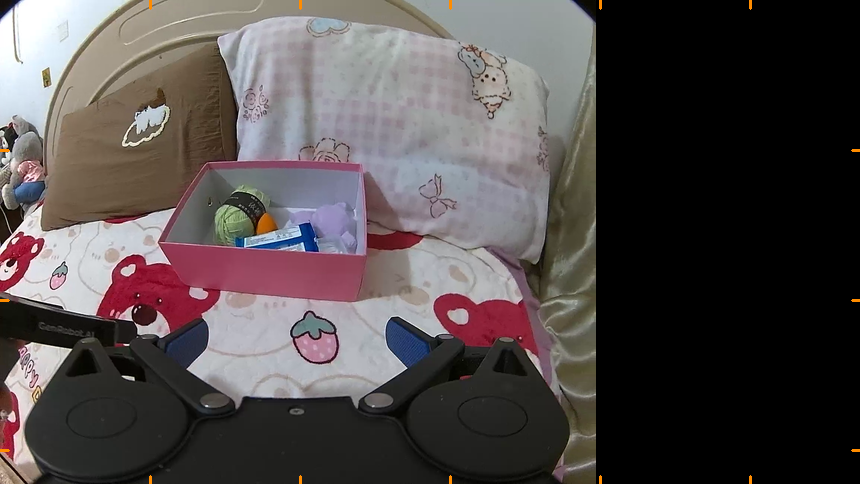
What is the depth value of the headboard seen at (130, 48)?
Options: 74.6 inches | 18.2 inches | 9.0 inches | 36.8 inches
18.2 inches

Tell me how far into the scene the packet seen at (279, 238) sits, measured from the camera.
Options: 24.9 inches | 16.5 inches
16.5 inches

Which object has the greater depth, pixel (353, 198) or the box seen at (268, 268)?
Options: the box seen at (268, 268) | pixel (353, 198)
pixel (353, 198)

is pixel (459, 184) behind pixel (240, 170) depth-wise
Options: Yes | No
No

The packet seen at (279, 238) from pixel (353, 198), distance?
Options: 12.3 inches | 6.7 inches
6.7 inches

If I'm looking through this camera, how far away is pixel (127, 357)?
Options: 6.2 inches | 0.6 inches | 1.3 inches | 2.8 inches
2.8 inches

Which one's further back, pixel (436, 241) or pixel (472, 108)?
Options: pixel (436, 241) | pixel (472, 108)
pixel (436, 241)

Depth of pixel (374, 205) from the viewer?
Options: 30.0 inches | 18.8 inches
18.8 inches

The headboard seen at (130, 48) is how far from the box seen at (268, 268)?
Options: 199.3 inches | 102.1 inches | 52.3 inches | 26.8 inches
26.8 inches

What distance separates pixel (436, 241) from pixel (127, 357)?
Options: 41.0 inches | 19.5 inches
19.5 inches

